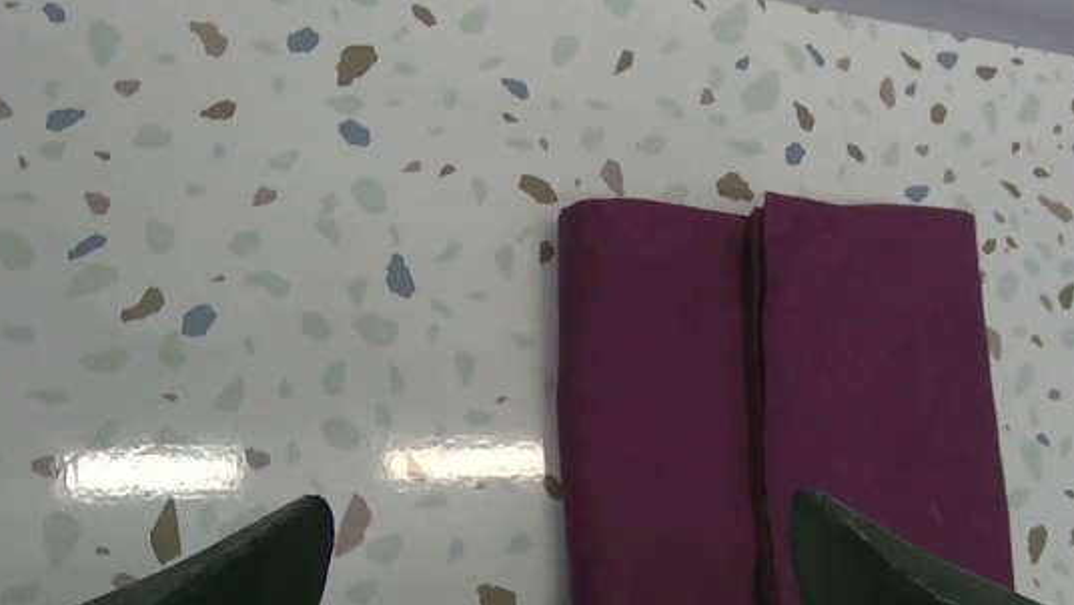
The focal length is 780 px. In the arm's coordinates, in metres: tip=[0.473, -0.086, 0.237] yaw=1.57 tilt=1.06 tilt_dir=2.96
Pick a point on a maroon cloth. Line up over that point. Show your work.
Maroon cloth: at (874, 381)
Going straight down, the gripper lands at: (432, 514)
Offset right in the image ≈ 0.224 m
Offset up in the image ≈ 0.069 m
Image right, in the arm's axes = (cos(yaw), sin(yaw)) = (cos(1.57), sin(1.57)) = (0.001, 1.000)
Image up, in the arm's axes = (-sin(yaw), cos(yaw)) = (-1.000, 0.001)
Move = offset right × image right + offset up × image up = 0.224 × (0.001, 1.000) + 0.069 × (-1.000, 0.001) = (-0.069, 0.224) m
Goal = tip + move = (0.473, -0.086) + (-0.069, 0.224) = (0.404, 0.138) m
Length of the move = √((-0.069)² + 0.224²) = 0.234 m
Lined up before moving (within 0.02 m)? 0.234 ≥ 0.02, so no
